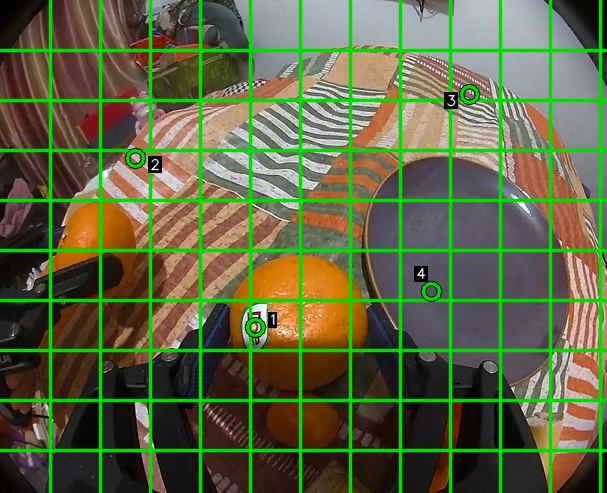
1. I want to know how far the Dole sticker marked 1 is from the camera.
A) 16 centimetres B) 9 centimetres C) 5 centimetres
B)
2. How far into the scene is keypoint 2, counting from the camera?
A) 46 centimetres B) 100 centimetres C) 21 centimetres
C)
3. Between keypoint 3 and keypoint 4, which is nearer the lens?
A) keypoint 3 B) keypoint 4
B)
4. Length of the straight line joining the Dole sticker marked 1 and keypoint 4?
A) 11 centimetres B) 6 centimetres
A)
